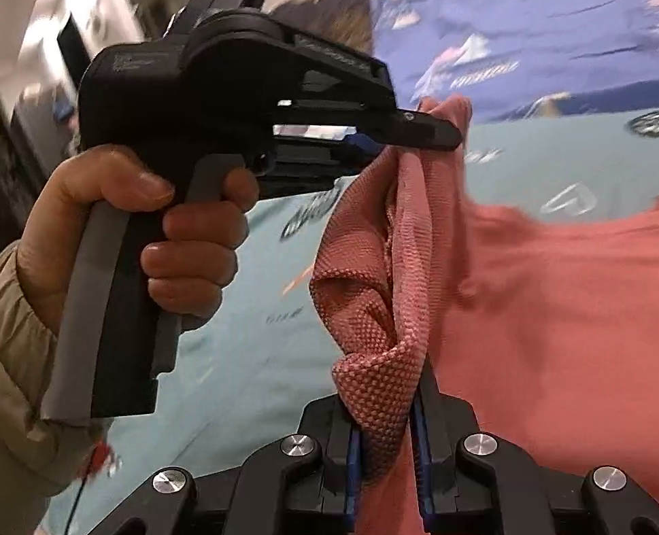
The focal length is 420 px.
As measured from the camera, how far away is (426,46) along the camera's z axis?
102.5cm

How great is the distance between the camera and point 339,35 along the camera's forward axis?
4.046 ft

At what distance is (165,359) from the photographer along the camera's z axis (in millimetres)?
130

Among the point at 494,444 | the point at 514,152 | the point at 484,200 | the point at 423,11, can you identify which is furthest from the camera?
the point at 423,11

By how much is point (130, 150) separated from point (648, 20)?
964mm

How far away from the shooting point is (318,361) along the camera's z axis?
0.275 meters

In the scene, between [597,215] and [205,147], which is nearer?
[205,147]

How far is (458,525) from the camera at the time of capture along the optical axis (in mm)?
64

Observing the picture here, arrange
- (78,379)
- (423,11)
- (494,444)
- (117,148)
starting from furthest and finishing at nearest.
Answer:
(423,11) > (117,148) > (78,379) > (494,444)

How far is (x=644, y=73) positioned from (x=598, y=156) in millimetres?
420

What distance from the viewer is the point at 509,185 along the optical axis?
1.186 feet

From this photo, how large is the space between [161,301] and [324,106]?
0.287ft

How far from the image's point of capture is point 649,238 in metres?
0.209

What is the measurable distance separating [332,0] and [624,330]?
4.590 feet

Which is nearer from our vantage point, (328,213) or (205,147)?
(205,147)

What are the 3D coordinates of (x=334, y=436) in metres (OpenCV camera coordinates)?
(0.000, 0.036, 0.085)

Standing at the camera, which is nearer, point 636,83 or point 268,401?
point 268,401

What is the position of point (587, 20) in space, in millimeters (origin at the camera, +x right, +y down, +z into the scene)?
(551, -554, 675)

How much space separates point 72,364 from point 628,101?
0.760m

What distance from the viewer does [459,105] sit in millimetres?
201

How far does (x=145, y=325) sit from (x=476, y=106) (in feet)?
2.576

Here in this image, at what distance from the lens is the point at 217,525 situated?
0.067m

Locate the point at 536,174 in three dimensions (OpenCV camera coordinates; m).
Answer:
(0.196, -0.089, 0.358)
